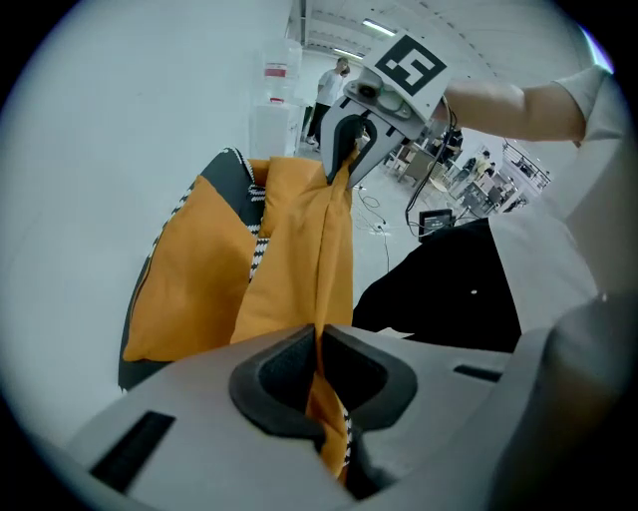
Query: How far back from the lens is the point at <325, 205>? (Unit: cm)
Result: 14.2cm
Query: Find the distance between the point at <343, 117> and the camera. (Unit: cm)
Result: 14.4cm
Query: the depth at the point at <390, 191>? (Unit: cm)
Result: 228.3cm
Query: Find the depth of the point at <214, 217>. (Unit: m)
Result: 0.437m
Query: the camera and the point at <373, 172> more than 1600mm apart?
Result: yep
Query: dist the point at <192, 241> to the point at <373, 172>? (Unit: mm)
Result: 3006mm
